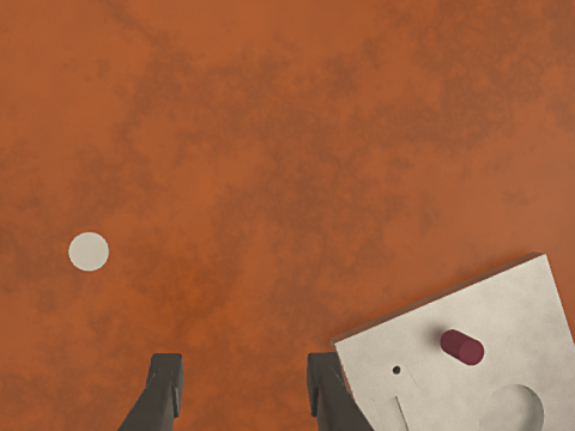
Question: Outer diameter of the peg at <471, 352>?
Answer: roughly 1.4 cm

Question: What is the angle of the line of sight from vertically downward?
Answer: roughly 13°

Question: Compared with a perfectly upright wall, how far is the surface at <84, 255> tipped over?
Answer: roughly 90°

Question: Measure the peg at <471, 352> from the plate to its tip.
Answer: roughly 2.0 cm

